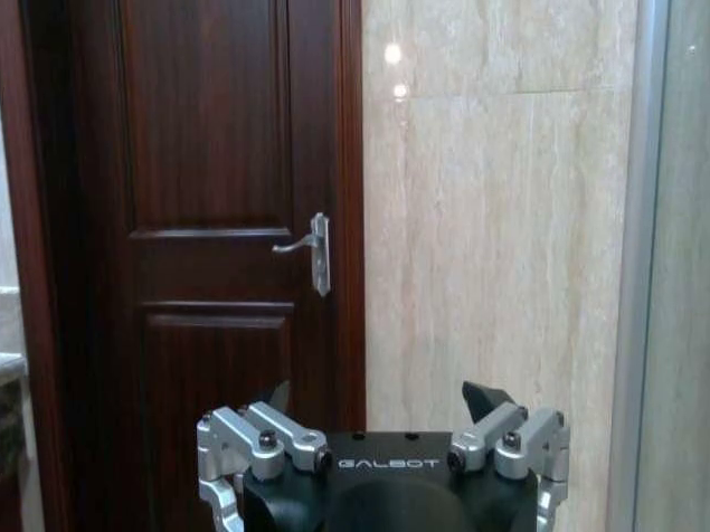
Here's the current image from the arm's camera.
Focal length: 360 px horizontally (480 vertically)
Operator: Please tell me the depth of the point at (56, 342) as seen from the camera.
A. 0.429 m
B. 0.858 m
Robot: B
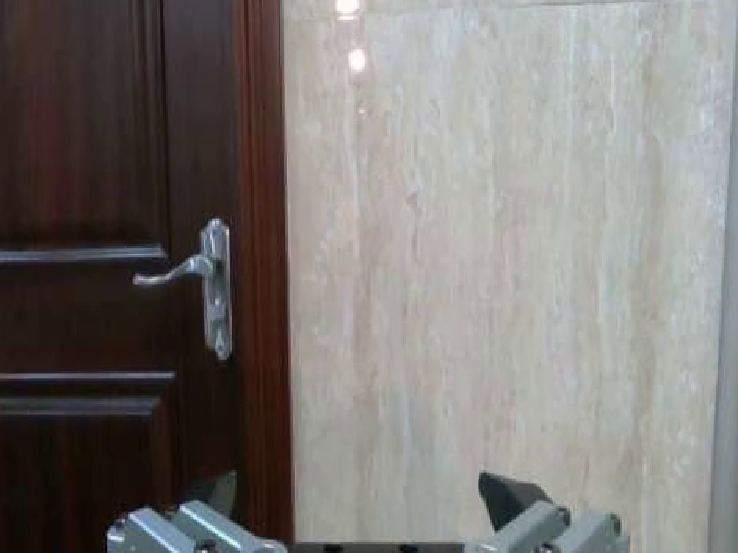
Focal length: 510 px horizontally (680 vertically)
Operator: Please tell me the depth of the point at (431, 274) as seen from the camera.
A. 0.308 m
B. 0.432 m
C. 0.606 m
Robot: C
